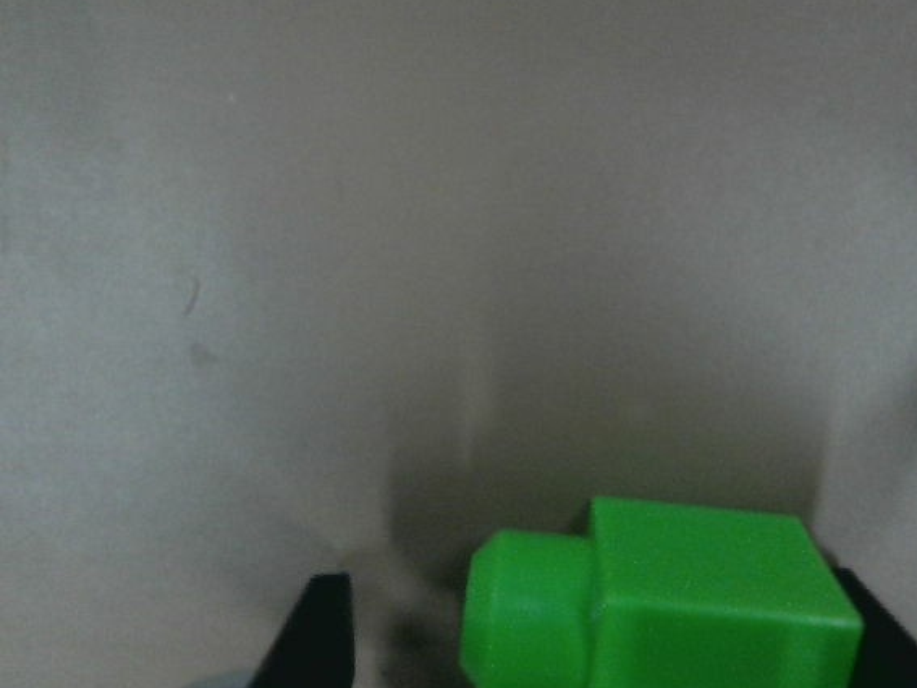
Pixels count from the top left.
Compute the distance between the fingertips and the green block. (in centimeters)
I'd put it at 5.2 cm.

